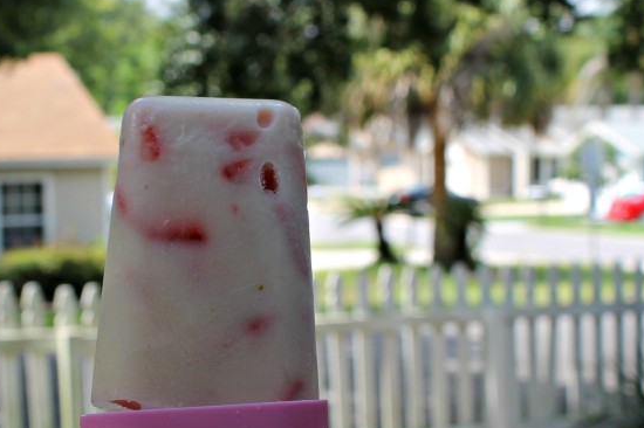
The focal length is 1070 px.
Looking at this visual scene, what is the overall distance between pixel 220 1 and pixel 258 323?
8.80 metres

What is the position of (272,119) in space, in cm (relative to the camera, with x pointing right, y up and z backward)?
(-7, 14, -154)

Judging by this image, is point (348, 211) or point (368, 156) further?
point (368, 156)

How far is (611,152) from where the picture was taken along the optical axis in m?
51.4

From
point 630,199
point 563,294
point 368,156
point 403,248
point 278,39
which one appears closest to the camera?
point 278,39

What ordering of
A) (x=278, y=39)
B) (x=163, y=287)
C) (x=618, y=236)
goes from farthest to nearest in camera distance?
(x=618, y=236)
(x=278, y=39)
(x=163, y=287)

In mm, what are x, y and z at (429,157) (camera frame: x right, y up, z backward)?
(6447, 3435, -65664)

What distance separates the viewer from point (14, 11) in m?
9.90

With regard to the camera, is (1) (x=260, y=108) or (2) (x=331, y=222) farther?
(2) (x=331, y=222)

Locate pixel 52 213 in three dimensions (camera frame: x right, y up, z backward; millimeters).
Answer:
(-5240, 15, -20385)

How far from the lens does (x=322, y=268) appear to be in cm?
2588

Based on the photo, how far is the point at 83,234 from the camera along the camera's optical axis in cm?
2066

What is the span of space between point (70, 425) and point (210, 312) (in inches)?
213

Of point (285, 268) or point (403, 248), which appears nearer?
point (285, 268)

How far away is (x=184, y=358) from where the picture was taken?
1.47 metres

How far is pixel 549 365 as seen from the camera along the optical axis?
306 inches

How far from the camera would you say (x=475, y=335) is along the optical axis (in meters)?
14.4

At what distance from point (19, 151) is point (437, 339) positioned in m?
14.2

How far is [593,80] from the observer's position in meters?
50.2

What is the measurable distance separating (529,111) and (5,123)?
18289 mm

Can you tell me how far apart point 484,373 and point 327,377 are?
1097mm

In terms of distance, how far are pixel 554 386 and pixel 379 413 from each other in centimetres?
124

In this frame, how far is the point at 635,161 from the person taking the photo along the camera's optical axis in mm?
53204
